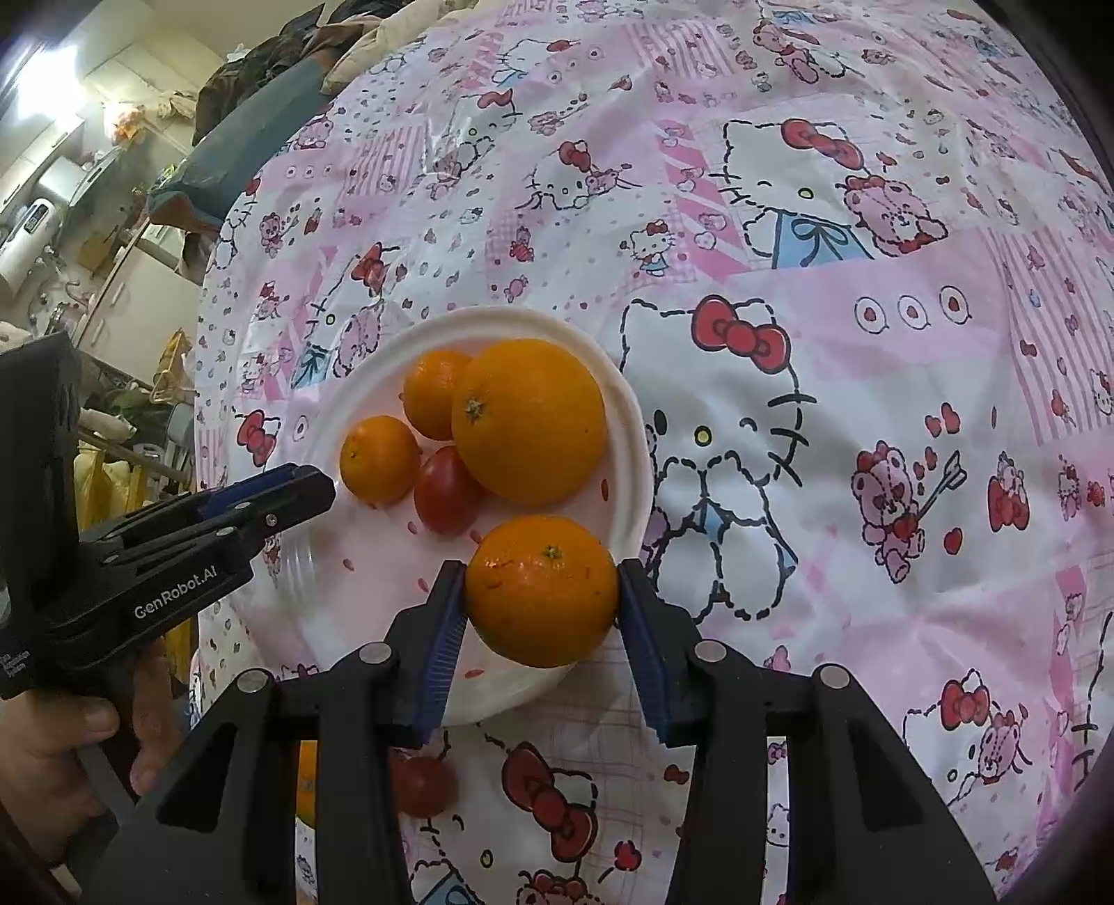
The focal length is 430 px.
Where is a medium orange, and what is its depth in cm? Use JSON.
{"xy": [381, 457], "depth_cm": 20.0}
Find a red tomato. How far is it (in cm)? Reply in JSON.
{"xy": [446, 494], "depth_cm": 18.2}
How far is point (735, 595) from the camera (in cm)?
13.2
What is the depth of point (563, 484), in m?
0.160
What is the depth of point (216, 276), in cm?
34.2
